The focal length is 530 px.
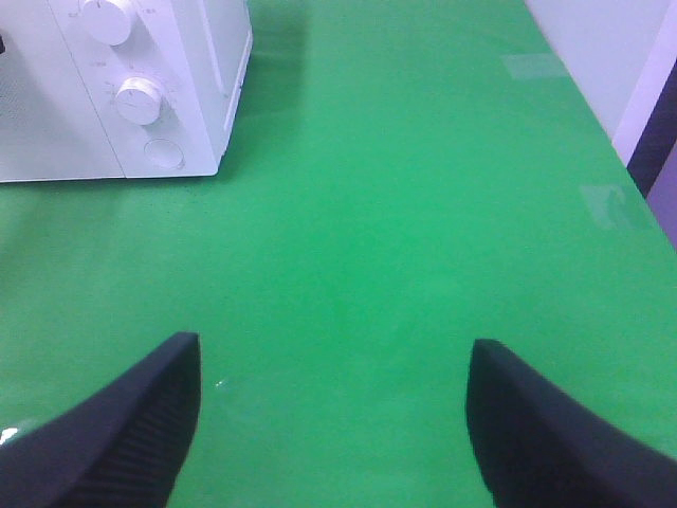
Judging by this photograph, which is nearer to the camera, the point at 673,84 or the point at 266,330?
the point at 266,330

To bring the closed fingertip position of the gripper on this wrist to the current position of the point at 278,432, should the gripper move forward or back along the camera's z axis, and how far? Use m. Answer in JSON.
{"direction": "forward", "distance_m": 0.242}

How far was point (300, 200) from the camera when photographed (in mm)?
514

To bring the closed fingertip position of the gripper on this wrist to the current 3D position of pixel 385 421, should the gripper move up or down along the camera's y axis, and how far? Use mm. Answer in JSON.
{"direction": "down", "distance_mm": 97}

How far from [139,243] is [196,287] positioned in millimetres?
82

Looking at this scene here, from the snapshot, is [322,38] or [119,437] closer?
[119,437]

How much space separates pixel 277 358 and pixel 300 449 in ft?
0.231

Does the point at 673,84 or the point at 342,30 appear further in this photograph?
the point at 342,30

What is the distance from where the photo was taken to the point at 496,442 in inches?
4.30

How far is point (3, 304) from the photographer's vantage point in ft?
1.475

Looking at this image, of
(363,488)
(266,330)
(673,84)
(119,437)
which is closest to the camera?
(119,437)

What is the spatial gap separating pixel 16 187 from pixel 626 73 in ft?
2.042

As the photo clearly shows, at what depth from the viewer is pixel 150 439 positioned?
8.3 cm

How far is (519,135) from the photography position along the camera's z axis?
564 mm

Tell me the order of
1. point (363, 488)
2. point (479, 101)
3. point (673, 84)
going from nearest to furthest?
point (363, 488) → point (673, 84) → point (479, 101)

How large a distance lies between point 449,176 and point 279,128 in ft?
0.651

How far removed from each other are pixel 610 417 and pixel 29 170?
54.7 centimetres

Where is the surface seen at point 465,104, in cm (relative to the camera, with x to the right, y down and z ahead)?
(14.5, -14.9, 60.7)

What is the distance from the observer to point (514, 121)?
1.907ft

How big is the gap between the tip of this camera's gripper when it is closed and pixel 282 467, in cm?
25.9

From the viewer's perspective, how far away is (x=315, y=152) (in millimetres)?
563

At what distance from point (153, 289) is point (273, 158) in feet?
0.621

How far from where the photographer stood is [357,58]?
2.251ft

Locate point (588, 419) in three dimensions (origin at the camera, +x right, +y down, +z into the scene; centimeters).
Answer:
(4.2, 3.1, 9.0)

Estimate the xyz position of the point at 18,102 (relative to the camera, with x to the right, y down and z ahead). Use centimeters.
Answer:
(-28.1, -11.6, 46.9)

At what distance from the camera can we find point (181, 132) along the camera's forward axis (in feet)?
1.603

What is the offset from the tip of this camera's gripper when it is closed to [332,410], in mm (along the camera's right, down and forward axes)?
(-4, 91, 250)
